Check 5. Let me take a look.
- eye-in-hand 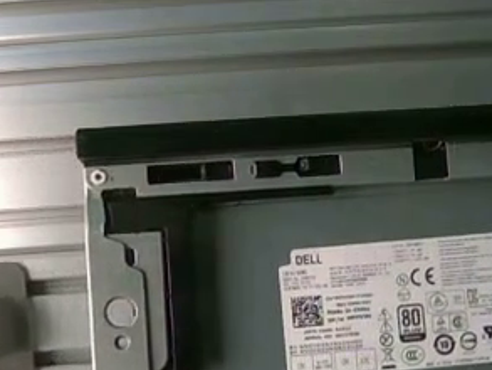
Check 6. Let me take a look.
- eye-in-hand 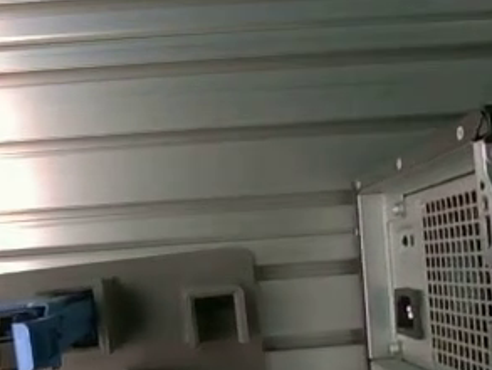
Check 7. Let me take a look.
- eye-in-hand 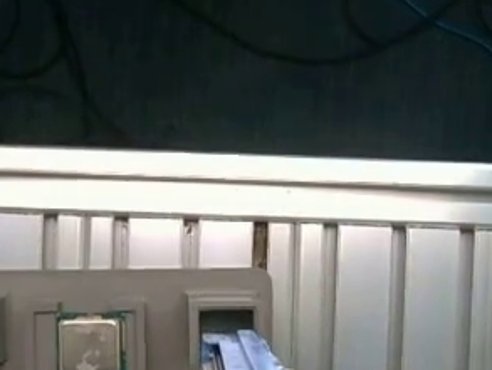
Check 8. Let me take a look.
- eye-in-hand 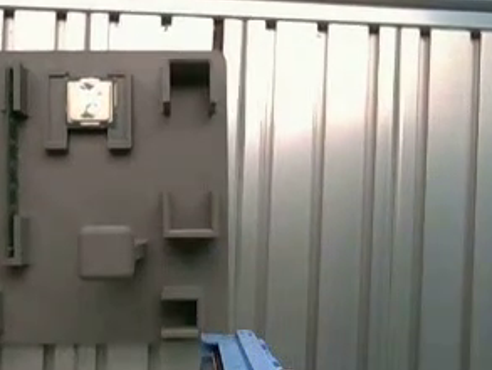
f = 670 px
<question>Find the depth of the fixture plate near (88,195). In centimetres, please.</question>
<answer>Close to 49.1 cm.</answer>
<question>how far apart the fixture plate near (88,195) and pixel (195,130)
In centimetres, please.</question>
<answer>About 9.4 cm, straight-line.</answer>
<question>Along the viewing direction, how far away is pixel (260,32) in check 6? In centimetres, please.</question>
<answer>39.0 cm or so.</answer>
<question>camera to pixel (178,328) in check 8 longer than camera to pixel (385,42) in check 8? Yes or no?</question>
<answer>No</answer>
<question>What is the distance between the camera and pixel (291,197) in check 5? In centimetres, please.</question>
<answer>It's roughly 21.8 cm from the lens.</answer>
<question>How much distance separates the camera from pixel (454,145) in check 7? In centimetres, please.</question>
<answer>Close to 124.2 cm.</answer>
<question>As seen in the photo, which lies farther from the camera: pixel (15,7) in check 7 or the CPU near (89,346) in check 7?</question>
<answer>Farther: pixel (15,7) in check 7</answer>
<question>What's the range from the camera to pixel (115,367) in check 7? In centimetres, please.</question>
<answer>The camera is 34.7 cm from pixel (115,367) in check 7.</answer>
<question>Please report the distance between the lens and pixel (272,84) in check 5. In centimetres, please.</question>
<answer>Close to 38.6 cm.</answer>
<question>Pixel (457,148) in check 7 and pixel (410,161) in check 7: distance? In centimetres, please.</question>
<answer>approx 90.3 cm</answer>
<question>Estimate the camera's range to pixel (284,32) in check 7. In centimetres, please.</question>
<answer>Depth: 123.2 cm.</answer>
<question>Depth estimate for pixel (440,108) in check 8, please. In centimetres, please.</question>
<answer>Approximately 52.6 cm.</answer>
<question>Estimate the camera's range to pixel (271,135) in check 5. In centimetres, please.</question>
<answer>It's roughly 21.0 cm from the lens.</answer>
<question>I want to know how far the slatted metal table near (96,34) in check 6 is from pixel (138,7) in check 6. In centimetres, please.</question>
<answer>~2.8 cm</answer>
